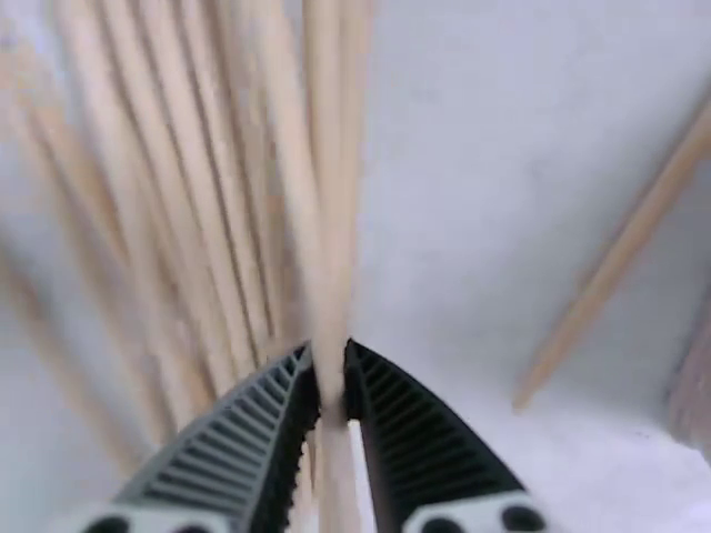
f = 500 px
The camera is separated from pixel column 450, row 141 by 0.121m.
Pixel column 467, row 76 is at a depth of 0.114m.
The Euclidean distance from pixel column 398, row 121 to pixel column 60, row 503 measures 0.186m.
